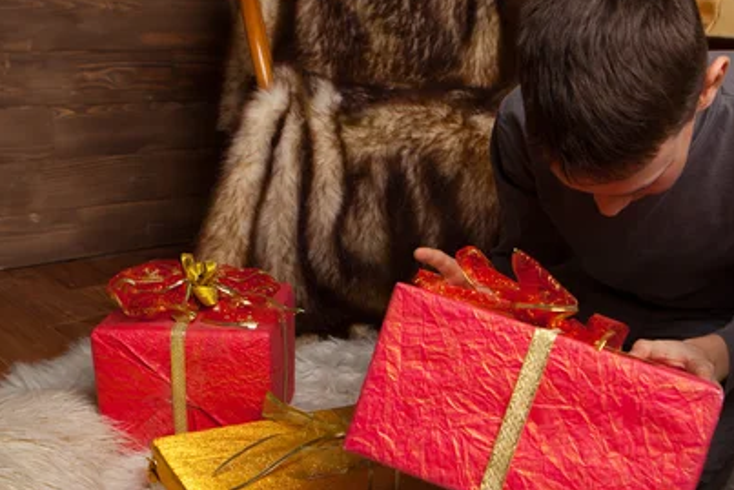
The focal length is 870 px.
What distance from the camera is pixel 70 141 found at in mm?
2084

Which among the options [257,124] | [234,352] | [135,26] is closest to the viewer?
[234,352]

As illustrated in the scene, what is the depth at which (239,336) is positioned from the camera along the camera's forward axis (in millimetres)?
1203

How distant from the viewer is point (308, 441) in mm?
1071

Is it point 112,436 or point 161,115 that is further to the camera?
point 161,115

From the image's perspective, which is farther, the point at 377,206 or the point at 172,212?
the point at 172,212

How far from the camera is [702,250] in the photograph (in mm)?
1052

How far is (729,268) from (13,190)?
158 centimetres

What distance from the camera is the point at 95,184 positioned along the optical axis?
2.15 meters

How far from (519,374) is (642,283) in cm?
46

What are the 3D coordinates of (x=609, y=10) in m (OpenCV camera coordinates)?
(0.20, -0.20, 0.73)

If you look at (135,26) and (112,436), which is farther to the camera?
(135,26)

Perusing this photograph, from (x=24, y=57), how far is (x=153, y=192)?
455 mm

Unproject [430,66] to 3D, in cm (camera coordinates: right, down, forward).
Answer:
(14, -38, 188)

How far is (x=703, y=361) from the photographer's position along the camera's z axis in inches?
32.0

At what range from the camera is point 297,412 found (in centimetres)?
114

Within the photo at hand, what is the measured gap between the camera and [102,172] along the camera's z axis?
7.08ft

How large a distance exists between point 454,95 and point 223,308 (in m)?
0.80

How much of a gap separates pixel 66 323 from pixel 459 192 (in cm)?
82

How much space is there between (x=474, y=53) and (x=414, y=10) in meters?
0.16

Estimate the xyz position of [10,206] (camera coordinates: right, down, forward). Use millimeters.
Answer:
(-820, -87, 2038)

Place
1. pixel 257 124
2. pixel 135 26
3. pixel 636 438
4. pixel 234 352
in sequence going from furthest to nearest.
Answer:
pixel 135 26, pixel 257 124, pixel 234 352, pixel 636 438

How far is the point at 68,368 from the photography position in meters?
1.48
